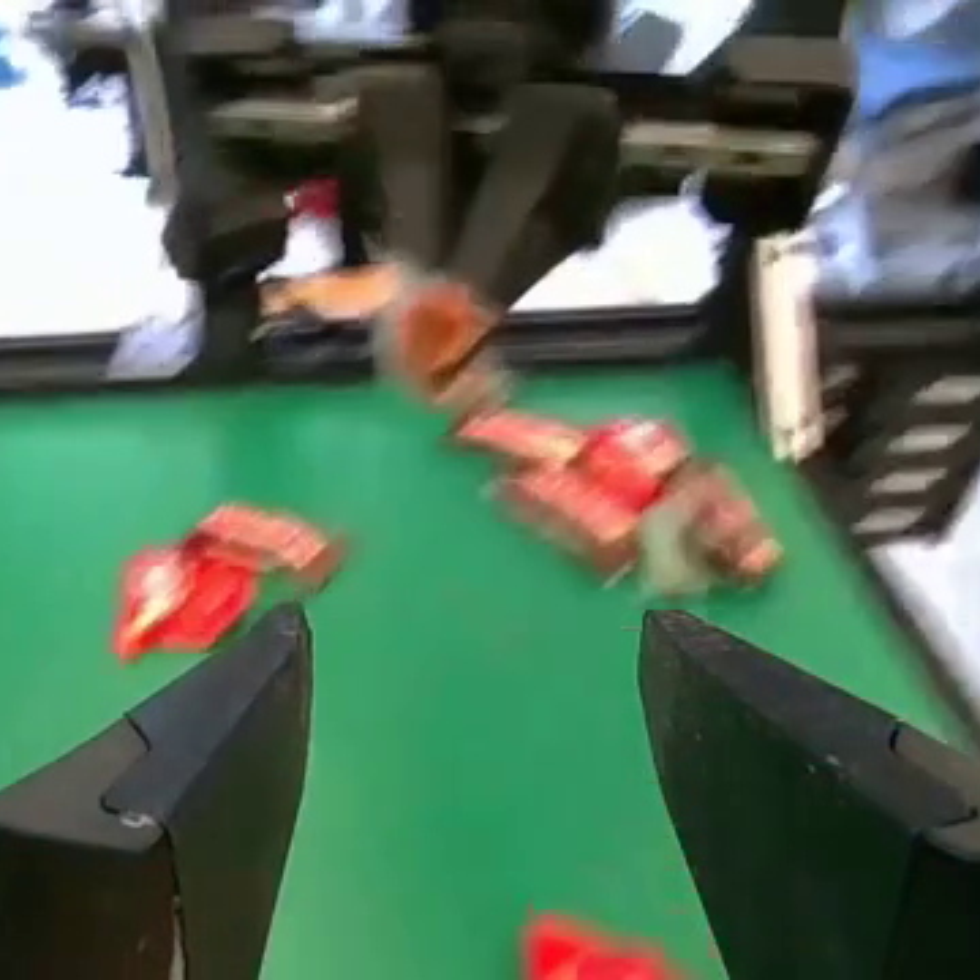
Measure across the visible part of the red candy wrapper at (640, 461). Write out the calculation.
Real size ~ 5.8 cm
Opposite edges: (594, 427), (667, 480)
Size in the image = sqrt((667 - 594)**2 + (480 - 427)**2) = 90 px
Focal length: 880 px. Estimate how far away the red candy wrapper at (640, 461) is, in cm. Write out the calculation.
Depth = focal length * real size / size in the image = 880 * 5.8 / 90 = 56.7 cm
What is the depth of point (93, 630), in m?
0.466
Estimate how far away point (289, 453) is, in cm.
57.8
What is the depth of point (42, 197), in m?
2.995
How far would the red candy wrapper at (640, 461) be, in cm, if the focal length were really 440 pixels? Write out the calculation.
Depth = focal length * real size / size in the image = 440 * 5.8 / 90 = 28.4 cm
